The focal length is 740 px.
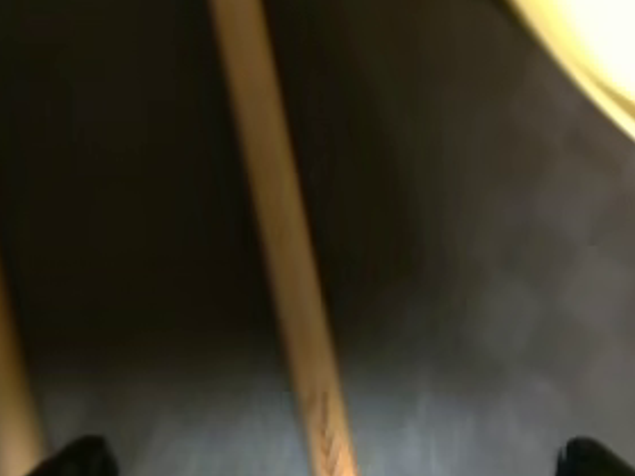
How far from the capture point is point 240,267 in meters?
0.120

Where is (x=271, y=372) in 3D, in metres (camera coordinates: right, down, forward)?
(-0.007, 0.022, 0.122)

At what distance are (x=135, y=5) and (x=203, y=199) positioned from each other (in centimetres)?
3.2

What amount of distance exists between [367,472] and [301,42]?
0.072m

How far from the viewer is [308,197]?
0.121 meters

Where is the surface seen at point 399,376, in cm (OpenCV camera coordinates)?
(1.4, 2.3, 12.5)

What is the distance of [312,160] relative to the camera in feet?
0.394

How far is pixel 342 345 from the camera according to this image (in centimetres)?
12.3

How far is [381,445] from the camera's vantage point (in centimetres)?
12.5

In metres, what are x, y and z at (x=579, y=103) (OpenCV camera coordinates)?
(0.045, -0.023, 0.125)

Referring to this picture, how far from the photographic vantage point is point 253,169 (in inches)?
4.66

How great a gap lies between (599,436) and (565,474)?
0.043 m

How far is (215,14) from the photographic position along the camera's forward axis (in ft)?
0.381

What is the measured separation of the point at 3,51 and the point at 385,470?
0.300 ft

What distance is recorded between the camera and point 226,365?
12.1 centimetres

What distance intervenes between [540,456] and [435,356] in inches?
1.05

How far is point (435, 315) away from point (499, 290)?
0.012 metres

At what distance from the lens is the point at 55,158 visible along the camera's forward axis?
115 mm
